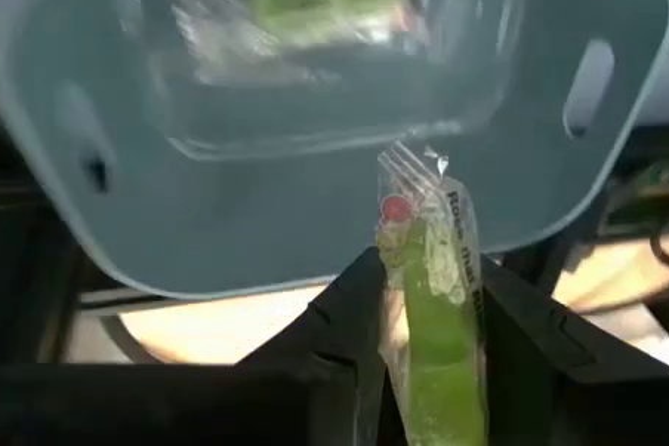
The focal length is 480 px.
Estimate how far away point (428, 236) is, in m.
0.093
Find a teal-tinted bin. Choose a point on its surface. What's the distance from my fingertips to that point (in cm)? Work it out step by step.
Where the fingertips would meet: at (429, 264), depth: about 10.9 cm
Teal-tinted bin: at (224, 208), depth: about 16.9 cm
Ahead = object depth - fingertip depth = 16.9 - 10.9 = 6.0 cm
Right of the fingertips: about -6.6 cm
Down from the fingertips: about -0.9 cm
Distance = sqrt(ahead^2 + right^2 + down^2) = sqrt(6.0^2 + (-6.6)^2 + (-0.9)^2) = 9.0 cm
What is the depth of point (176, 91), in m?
0.160
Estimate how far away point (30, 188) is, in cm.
16.3
